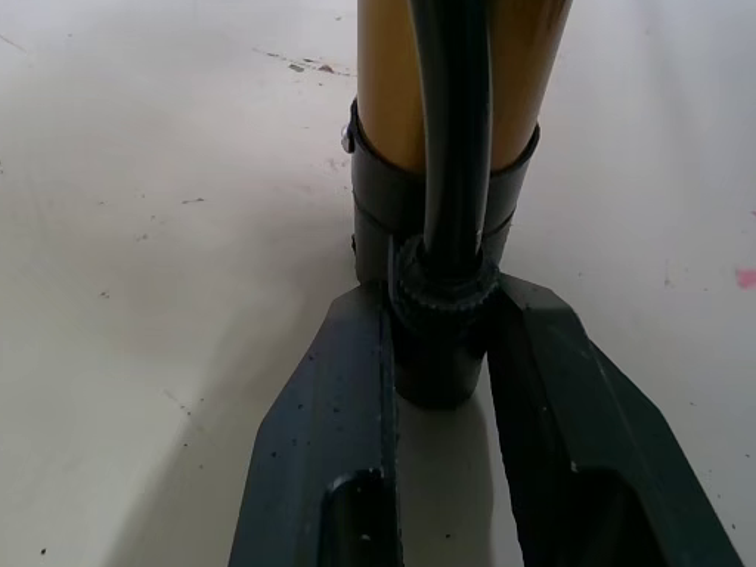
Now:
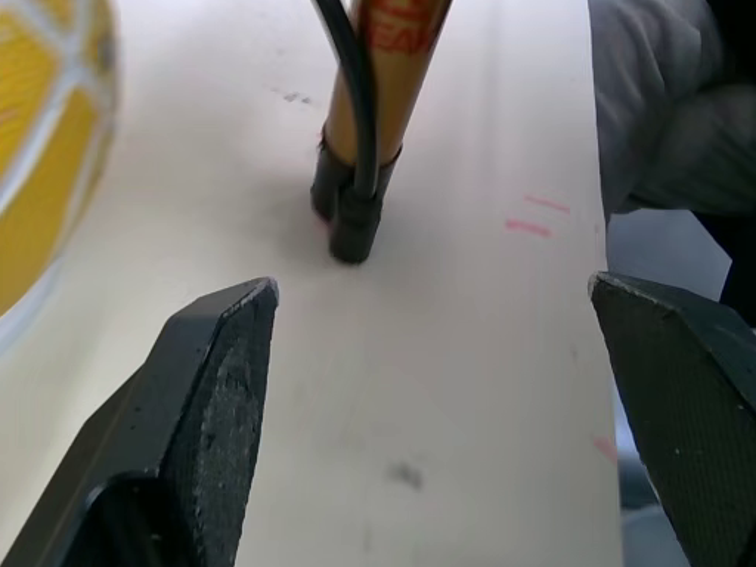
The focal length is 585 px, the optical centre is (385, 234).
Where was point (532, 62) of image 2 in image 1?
out of view
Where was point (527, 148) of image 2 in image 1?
[729, 117]
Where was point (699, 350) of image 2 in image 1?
on the gripper
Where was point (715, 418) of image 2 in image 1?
on the gripper
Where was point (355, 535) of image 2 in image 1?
out of view
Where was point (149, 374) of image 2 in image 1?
on the gripper
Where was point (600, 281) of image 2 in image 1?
on the gripper
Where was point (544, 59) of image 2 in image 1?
out of view
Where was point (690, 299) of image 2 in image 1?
on the gripper
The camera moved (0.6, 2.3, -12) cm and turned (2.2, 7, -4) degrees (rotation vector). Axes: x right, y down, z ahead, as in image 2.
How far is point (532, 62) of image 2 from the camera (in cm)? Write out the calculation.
Match in image 1: out of view, so can't triangulate
Estimated depth ~ 34.9 cm
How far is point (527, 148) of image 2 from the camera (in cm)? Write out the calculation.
Match in image 1: (729, 117)
Lens distortion: small
Corrected for the turn = (729, 117) rotated by (-2.2, -7, 4) degrees = (643, 167)
Parallax in x = 643 - 527 = 116 px
Pixels from centre = 643 - 385 = 258 px
Depth = (focal length * move right - pixels from centre * move ahead) / parallax = (585 * 0.6 - 258 * (-12)) / 116 = (351 - (-3096)) / 116 = 3447 / 116 = 29.7 cm
